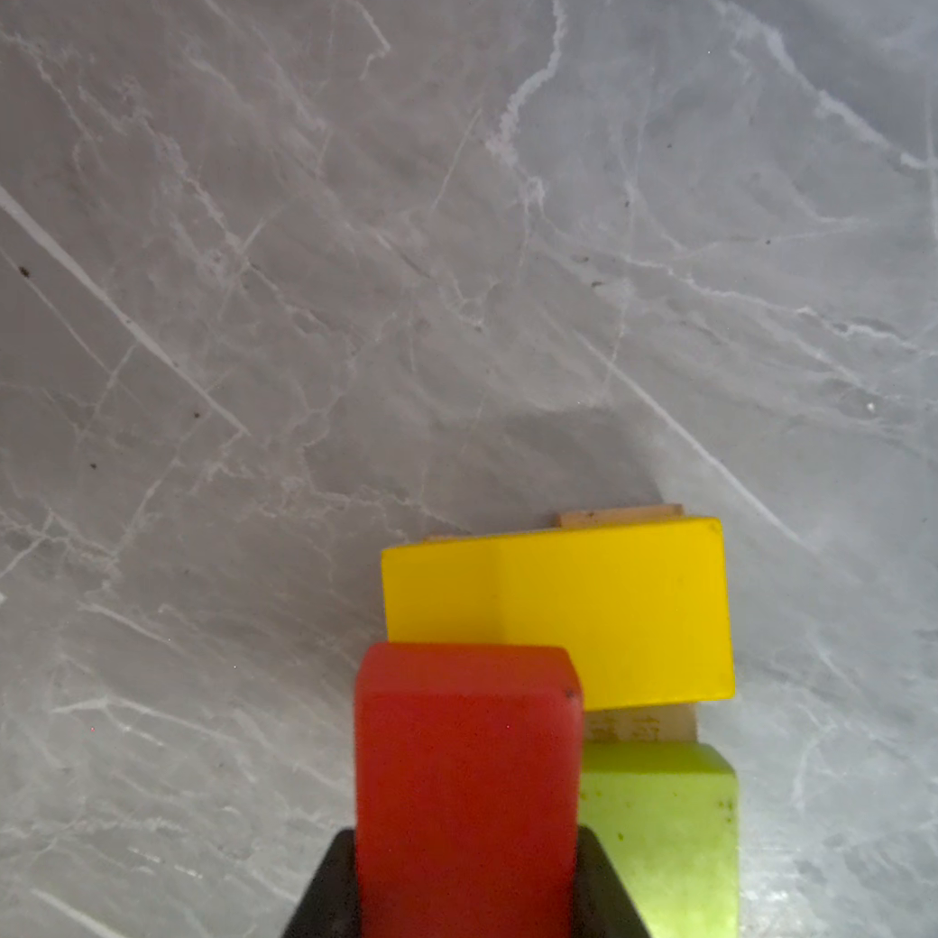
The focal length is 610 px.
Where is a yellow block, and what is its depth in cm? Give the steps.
Location: (615, 593)
Opposite edges: (389, 637), (727, 606)
Size in the image = sqrt((727 - 389)**2 + (637 - 606)**2) = 339 px
True size ~ 6.0 cm
Distance = focal length * true size / size in the image = 610 * 6.0 / 339 = 10.8 cm
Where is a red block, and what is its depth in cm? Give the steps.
Location: (464, 713)
Opposite edges: (356, 856), (574, 856)
Size in the image = 574 - 356 = 218 px
True size ~ 2.8 cm
Distance = focal length * true size / size in the image = 610 * 2.8 / 218 = 7.8 cm
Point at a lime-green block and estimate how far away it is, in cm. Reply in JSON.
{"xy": [657, 807], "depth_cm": 10.8}
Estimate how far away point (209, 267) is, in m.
0.14
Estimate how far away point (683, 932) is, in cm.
10.8
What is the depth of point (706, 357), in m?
0.13
